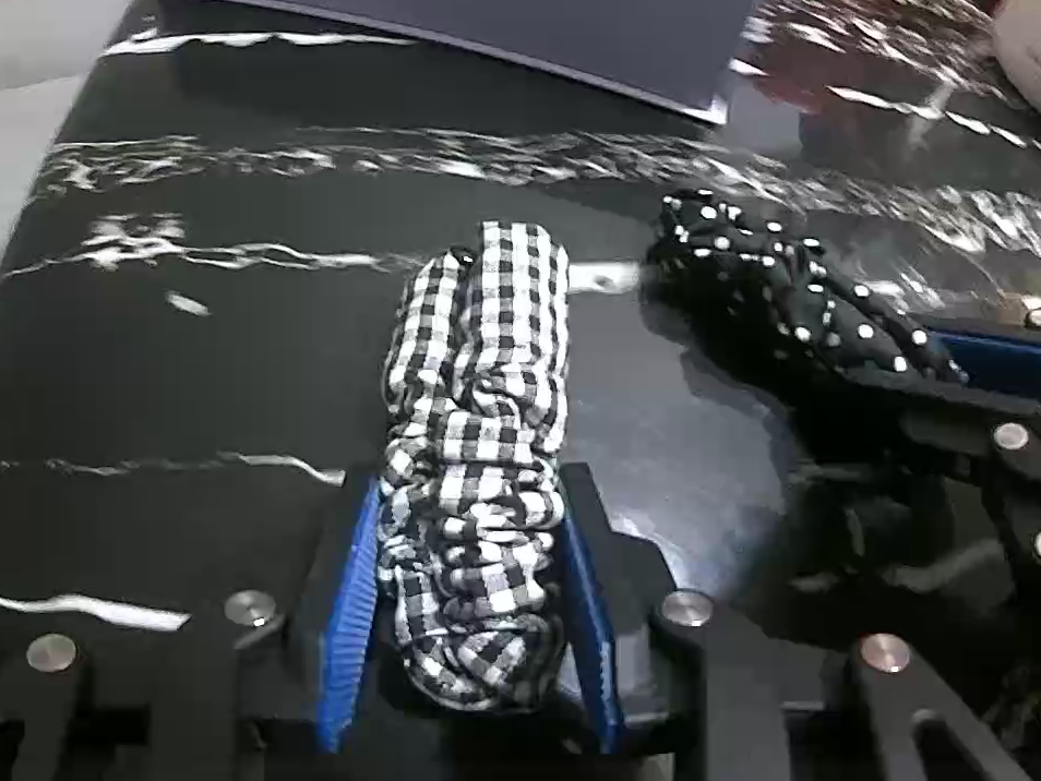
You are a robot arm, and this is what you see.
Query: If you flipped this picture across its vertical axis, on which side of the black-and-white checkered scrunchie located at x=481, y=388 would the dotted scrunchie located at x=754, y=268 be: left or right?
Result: left
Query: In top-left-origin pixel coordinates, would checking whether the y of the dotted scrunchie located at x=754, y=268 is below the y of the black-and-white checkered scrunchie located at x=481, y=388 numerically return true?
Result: yes
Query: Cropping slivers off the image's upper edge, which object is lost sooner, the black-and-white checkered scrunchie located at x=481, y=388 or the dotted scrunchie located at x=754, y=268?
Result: the dotted scrunchie
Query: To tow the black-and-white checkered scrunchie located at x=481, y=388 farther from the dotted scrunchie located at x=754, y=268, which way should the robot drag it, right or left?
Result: left
